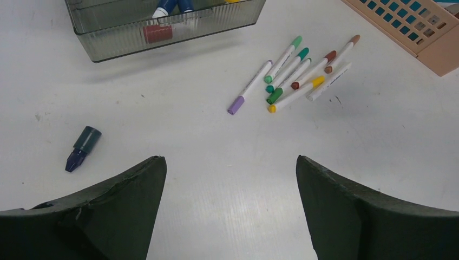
Give the lateral move that would center the gripper on the purple-capped marker at 250,86.
2.9 cm right.

To center the gripper on the small dark pen stub at 81,147, go left or right?
Left.

How far away does the small dark pen stub at 81,147 sit from the point where this was shot?
Around 28.6 cm.

